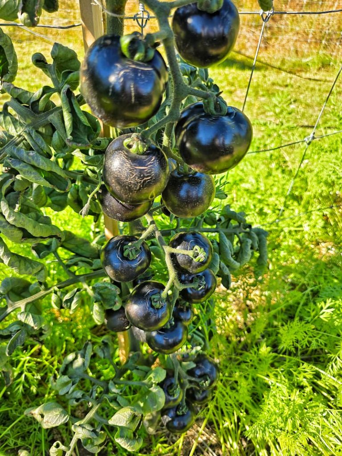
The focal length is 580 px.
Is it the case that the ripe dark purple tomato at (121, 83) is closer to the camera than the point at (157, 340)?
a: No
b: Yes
b

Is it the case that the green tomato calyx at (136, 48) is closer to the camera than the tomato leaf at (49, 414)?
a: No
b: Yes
b

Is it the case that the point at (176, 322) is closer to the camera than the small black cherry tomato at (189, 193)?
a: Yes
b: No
b

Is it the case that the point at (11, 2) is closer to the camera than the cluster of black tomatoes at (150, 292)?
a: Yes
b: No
a

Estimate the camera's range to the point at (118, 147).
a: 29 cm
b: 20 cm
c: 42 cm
c

